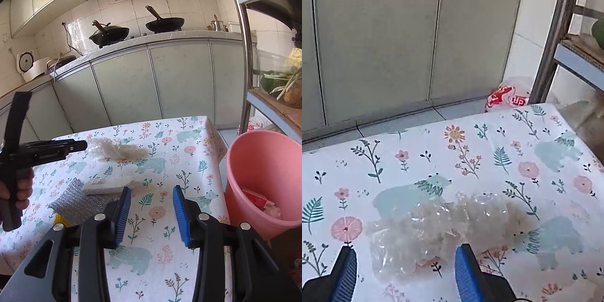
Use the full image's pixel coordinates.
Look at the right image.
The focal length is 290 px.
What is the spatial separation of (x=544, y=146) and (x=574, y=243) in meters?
0.11

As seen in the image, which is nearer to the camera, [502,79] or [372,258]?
[372,258]

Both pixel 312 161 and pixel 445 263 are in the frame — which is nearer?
pixel 445 263

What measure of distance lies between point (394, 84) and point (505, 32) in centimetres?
49.4

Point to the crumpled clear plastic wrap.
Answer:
(434, 232)

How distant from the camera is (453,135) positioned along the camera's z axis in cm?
27.5

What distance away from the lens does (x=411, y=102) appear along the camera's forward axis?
3.522ft

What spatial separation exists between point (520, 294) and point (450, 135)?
153 mm

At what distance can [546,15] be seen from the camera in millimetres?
980

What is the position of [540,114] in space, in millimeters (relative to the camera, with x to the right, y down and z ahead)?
(103, -44, 334)

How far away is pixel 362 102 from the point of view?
949mm

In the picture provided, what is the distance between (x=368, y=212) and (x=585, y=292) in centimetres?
17.5

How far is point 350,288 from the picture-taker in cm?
9.8

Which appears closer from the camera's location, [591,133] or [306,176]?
[306,176]

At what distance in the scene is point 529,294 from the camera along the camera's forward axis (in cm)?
18.0

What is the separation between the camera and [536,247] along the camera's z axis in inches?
8.30

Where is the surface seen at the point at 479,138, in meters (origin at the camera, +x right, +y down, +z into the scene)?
(0.026, -0.012, 0.283)

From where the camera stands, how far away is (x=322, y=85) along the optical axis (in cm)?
81.5
